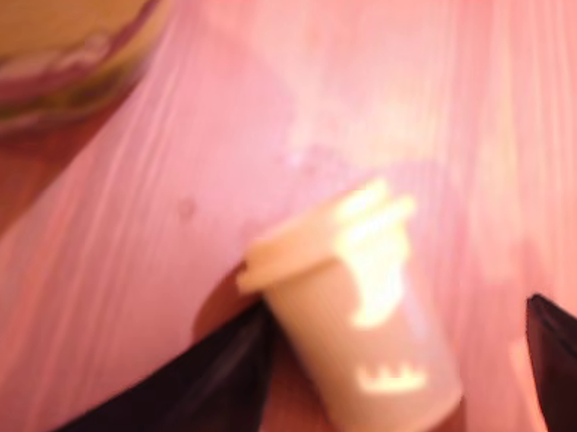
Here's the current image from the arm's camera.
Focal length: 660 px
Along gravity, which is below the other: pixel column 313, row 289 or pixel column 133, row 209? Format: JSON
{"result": "pixel column 133, row 209"}

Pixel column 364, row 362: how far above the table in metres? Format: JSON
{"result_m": 0.025}

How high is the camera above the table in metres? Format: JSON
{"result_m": 0.136}

